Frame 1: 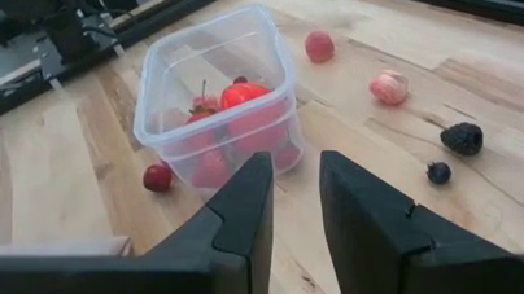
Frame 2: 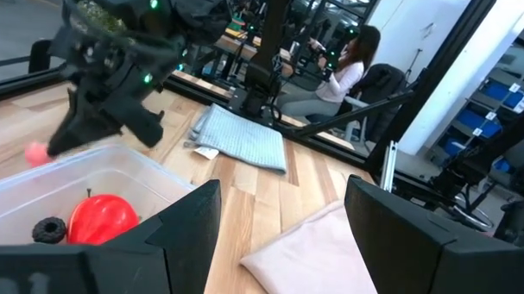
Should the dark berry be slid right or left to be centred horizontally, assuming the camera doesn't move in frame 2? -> right
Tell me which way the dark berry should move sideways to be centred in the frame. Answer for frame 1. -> left
